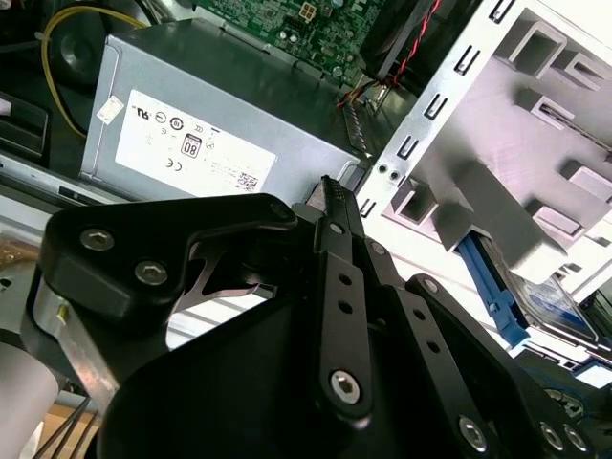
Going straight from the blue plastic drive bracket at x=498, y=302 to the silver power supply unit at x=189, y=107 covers 257 millimetres.
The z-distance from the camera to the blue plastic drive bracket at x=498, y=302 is 287 millimetres.
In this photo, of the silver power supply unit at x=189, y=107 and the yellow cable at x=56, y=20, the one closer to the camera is the silver power supply unit.
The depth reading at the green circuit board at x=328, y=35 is 293 millimetres.
